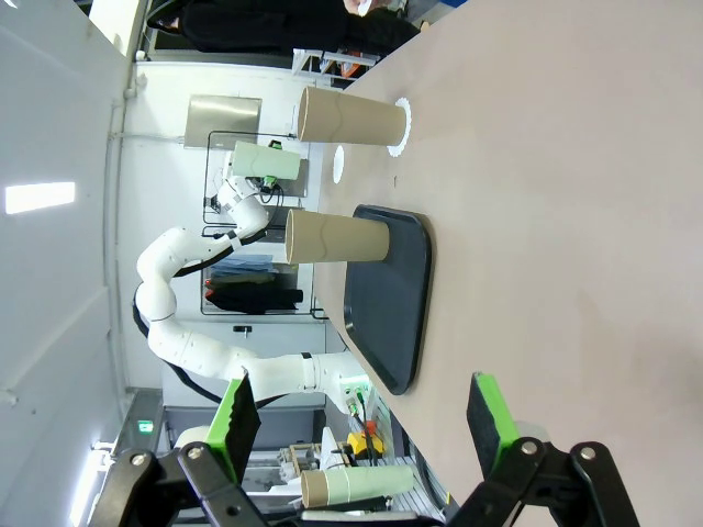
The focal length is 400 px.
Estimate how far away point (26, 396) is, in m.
1.904
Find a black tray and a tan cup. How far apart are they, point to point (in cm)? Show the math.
Black tray: at (388, 296), depth ≈ 62.3 cm
Tan cup: at (334, 236), depth ≈ 59.7 cm
Offset in the image plane ≈ 12.4 cm
Depth offset = 62.3 - 59.7 = 2.6 cm
Total distance = sqrt(offset in the image plane^2 + depth offset^2) = sqrt(12.4^2 + 2.6^2) = 12.7 cm
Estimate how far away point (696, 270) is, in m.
0.171
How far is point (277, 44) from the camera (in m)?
2.079
